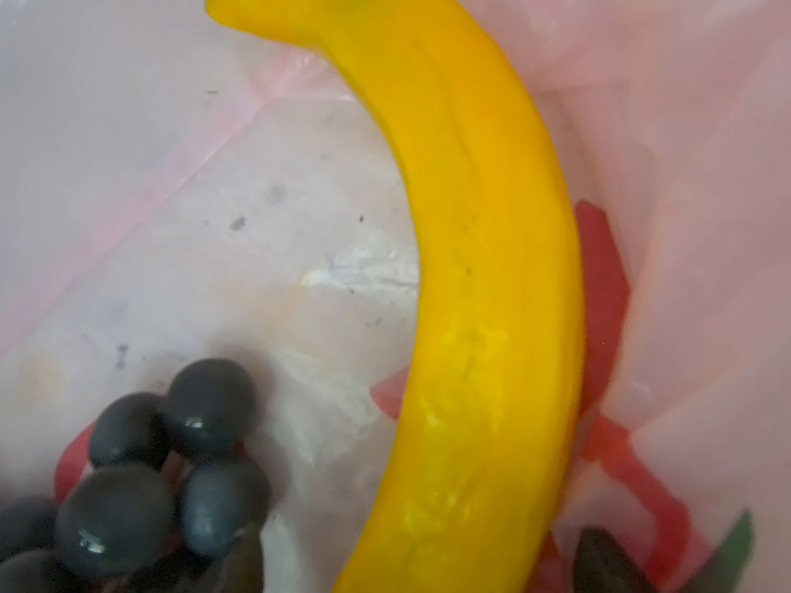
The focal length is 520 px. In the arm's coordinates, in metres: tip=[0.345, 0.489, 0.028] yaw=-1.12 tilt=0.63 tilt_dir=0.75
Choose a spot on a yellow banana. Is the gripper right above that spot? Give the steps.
Yellow banana: at (495, 289)
Where the gripper would land: (414, 562)
Error right in the image ≈ 0.016 m
Error up in the image ≈ 0.044 m
Image right, in the arm's axes = (cos(yaw), sin(yaw)) = (cos(-1.12), sin(-1.12)) = (0.436, -0.900)
Image up, in the arm's axes = (-sin(yaw), cos(yaw)) = (0.900, 0.436)
Move = error right × image right + error up × image up = 0.016 × (0.436, -0.900) + 0.044 × (0.900, 0.436) = (0.047, 0.005) m
Target = tip + move = (0.345, 0.489) + (0.047, 0.005) = (0.392, 0.494) m
Distance to move = √(0.047² + 0.005²) = 0.047 m
Lined up (within 0.02 m)? 0.047 ≥ 0.02, so no
